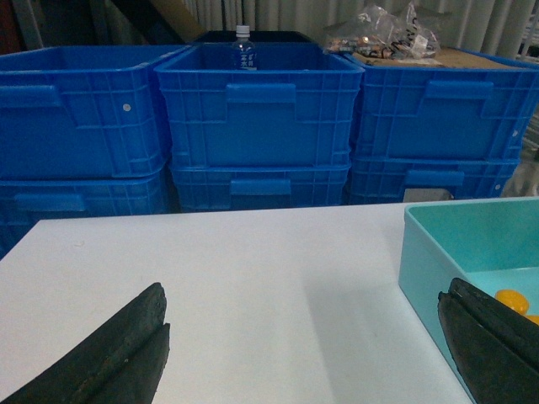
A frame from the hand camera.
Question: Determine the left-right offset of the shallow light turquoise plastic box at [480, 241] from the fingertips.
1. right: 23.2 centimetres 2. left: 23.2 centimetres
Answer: 1

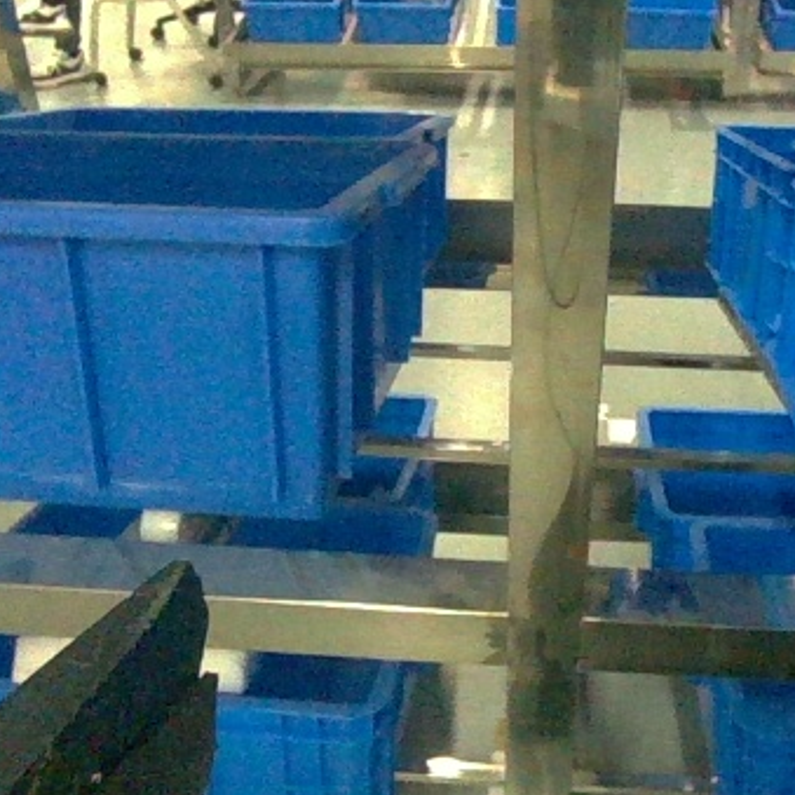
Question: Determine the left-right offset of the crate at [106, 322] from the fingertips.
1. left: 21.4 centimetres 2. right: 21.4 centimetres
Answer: 1

